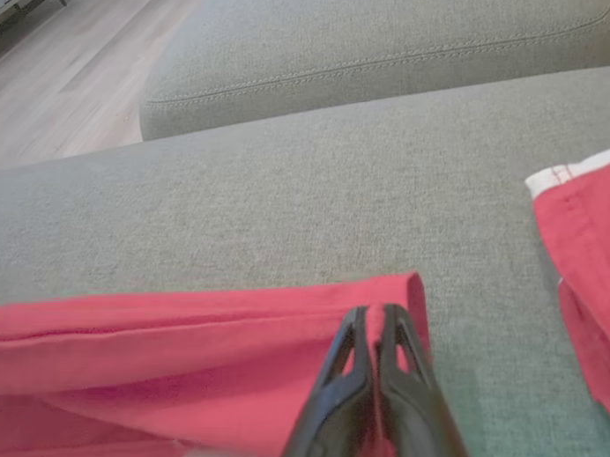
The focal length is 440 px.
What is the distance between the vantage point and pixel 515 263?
0.167 meters

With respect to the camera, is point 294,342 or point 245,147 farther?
point 245,147

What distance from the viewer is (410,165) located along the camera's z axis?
236 mm

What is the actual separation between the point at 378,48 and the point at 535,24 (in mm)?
144

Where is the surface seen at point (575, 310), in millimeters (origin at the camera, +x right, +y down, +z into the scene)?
(96, 29, 141)

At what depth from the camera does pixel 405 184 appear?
0.224 meters

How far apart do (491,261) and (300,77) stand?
343 mm

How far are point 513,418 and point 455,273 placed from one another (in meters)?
0.064

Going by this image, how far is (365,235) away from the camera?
0.204 meters

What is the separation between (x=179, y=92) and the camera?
1.693ft

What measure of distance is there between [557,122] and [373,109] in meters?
0.122

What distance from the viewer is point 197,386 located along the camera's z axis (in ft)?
0.480

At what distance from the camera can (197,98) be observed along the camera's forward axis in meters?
0.504

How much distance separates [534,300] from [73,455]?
0.182m

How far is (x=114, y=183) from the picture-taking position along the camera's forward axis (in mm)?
323

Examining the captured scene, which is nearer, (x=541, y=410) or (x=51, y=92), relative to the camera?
(x=541, y=410)

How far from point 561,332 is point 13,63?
103.78 inches

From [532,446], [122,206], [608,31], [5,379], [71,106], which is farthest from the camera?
[71,106]

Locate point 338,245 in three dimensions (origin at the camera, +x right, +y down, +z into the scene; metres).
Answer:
(0.016, 0.008, 0.205)

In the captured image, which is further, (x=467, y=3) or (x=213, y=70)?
(x=213, y=70)

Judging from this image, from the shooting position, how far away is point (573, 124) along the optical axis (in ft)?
0.740

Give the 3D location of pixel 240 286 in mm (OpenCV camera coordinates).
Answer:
(-29, 27, 204)

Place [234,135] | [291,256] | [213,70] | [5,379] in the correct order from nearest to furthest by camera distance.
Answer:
[5,379] < [291,256] < [234,135] < [213,70]
